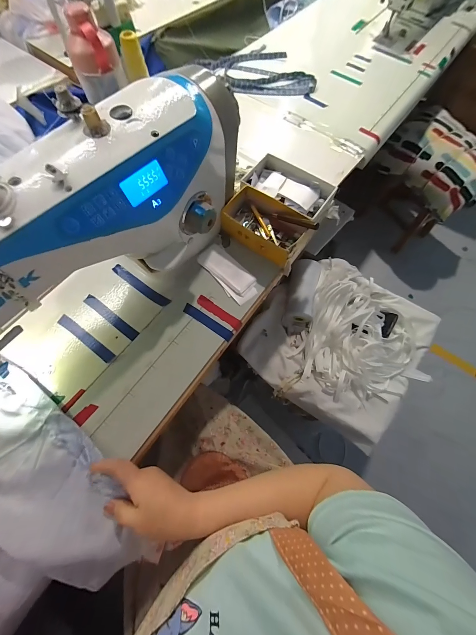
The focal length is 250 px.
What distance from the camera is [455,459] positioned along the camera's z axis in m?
1.180

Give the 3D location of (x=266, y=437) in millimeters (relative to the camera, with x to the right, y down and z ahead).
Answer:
(59, 248, 525)

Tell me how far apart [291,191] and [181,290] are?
28.7 centimetres

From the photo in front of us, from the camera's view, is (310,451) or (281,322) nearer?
(281,322)

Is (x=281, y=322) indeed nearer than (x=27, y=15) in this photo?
Yes

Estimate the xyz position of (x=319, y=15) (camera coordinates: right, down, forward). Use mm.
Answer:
(279, -1026, 866)

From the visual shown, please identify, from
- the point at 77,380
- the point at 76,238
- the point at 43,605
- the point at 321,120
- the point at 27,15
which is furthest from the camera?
the point at 27,15

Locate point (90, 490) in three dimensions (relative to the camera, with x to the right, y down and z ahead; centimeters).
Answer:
(-18.8, 21.9, 32.3)

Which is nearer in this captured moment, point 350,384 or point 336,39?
point 350,384

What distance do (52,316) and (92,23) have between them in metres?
0.410

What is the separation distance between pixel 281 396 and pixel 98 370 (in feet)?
1.331

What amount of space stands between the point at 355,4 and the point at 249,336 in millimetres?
1242

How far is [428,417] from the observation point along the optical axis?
1.270 metres

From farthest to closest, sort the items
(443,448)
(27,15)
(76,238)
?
(443,448)
(27,15)
(76,238)

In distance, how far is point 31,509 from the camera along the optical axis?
12.47 inches

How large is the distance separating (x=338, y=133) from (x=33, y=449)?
2.914ft

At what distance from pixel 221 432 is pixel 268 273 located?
32.7cm

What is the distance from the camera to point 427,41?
824 millimetres

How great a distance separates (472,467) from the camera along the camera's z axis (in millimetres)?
1126

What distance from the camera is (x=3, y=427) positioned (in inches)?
13.89

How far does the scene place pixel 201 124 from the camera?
0.301 meters

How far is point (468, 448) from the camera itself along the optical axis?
3.688 feet

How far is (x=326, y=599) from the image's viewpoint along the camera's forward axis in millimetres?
168
